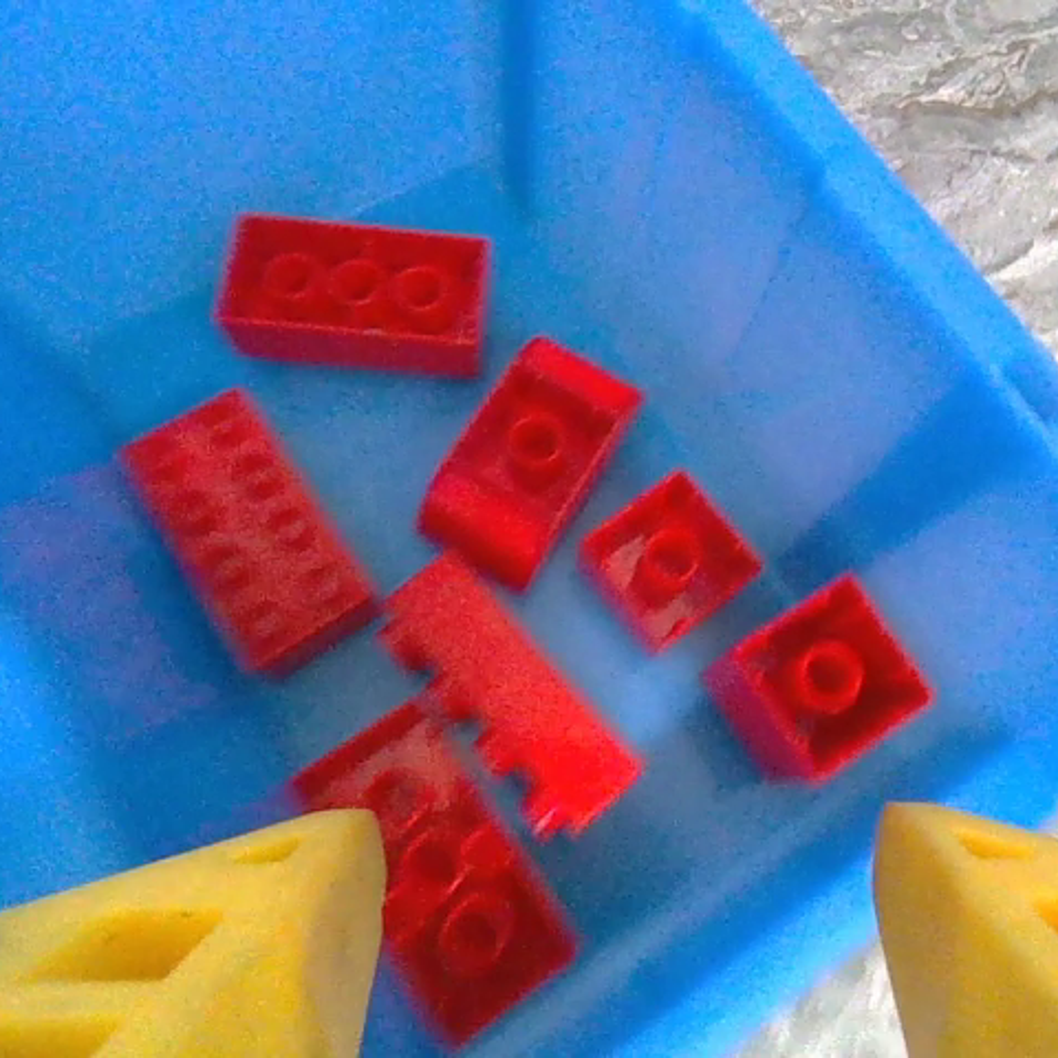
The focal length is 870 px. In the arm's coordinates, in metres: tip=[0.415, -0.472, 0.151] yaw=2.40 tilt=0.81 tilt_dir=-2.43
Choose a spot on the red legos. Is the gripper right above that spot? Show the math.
Red legos: at (536, 452)
Where the gripper would land: (566, 857)
Offset right in the picture ≈ -0.010 m
Offset up in the picture ≈ 0.095 m
Picture right, in the arm's axes = (cos(yaw), sin(yaw)) = (cos(2.40), sin(2.40)) = (-0.737, 0.675)
Picture up, in the arm's axes = (-sin(yaw), cos(yaw)) = (-0.675, -0.737)
Move = offset right × picture right + offset up × picture up = -0.010 × (-0.737, 0.675) + 0.095 × (-0.675, -0.737) = (-0.057, -0.077) m
New position = tip + move = (0.415, -0.472) + (-0.057, -0.077) = (0.358, -0.549) m
Distance to move = √((-0.057)² + (-0.077)²) = 0.096 m
Lined up (within 0.02 m)? 0.096 ≥ 0.02, so no
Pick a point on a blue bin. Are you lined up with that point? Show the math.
Blue bin: at (889, 375)
Where the gripper would land: (566, 857)
Offset right in the picture ≈ 0.048 m
Offset up in the picture ≈ 0.076 m
Picture right, in the arm's axes = (cos(yaw), sin(yaw)) = (cos(2.40), sin(2.40)) = (-0.737, 0.675)
Picture up, in the arm's axes = (-sin(yaw), cos(yaw)) = (-0.675, -0.737)
Move = offset right × picture right + offset up × picture up = 0.048 × (-0.737, 0.675) + 0.076 × (-0.675, -0.737) = (-0.087, -0.024) m
New position = tip + move = (0.415, -0.472) + (-0.087, -0.024) = (0.328, -0.496) m
Distance to move = √((-0.087)² + (-0.024)²) = 0.090 m
Lined up (within 0.02 m)? 0.090 ≥ 0.02, so no
